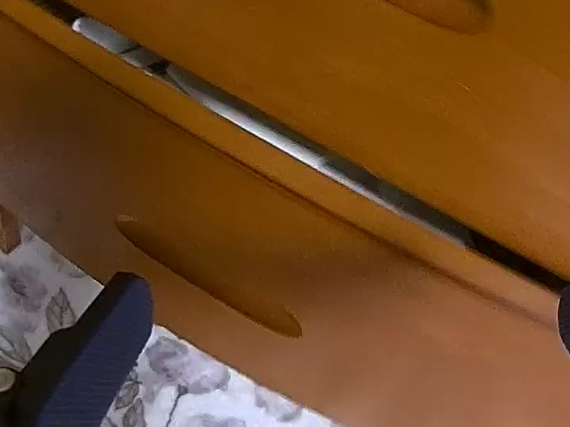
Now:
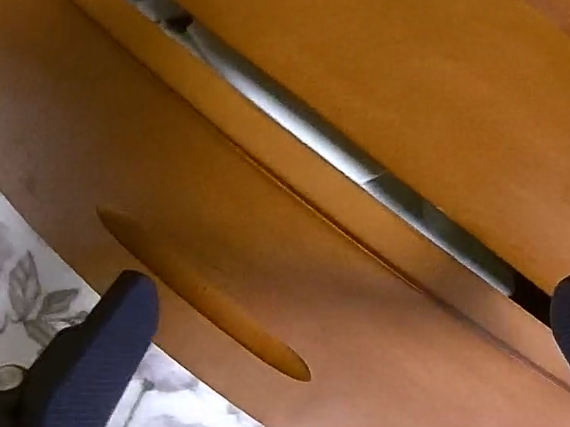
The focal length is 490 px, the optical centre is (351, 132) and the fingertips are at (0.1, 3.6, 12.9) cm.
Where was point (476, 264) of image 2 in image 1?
[434, 226]
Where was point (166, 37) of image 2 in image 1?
[150, 77]
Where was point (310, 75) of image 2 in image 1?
[259, 89]
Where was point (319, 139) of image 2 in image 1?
[277, 138]
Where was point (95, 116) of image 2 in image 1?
[101, 148]
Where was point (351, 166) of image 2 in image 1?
[306, 155]
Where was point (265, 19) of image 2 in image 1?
[218, 53]
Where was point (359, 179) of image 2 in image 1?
[318, 166]
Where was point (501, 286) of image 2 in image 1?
[458, 241]
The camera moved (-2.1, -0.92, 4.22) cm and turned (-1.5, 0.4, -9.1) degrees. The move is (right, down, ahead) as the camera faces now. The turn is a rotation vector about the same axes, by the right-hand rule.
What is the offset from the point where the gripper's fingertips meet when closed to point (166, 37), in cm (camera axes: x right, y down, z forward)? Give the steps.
In image 1: (150, 77)
Lens distortion: too large to triangulate
Depth ~ 13.5 cm
Right of the camera ~ -5.4 cm
Down from the camera ~ -2.8 cm
From the fingertips = (right, down, depth) - fingertips = (-5.4, -2.8, 13.5) - (0.1, 3.6, 12.9) = (-5.5, -6.4, 0.6) cm
Between the fingers? no
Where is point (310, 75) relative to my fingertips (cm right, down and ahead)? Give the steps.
In image 1: (259, 89)
Lens distortion: small
With the camera's turn undone = (259, 89) rotated by (1.5, -0.4, 9.1) degrees = (264, 62)
Disparity in x = 264 - 310 = -46 px
Pixels from centre = 264 - 351 = -87 px
Depth = (focal length * move right - pixels from centre * move ahead) / disparity = (490 * (-2.1) - (-87) * 4.22) / (-46) = (-1029 - (-367.14)) / (-46) = -661.86 / (-46) = 14.4 cm
Right of the camera = (x - centre x) * depth / focal length = (310 - 351) * 14.4 / 490 = -1.2 cm
Down from the camera = (y - centre y) * depth / focal length = (75 - 132) * 14.4 / 490 = -1.7 cm
From the fingertips = (right, down, depth) - fingertips = (-1.2, -1.7, 14.4) - (0.1, 3.6, 12.9) = (-1.3, -5.3, 1.5) cm
Between the fingers? no
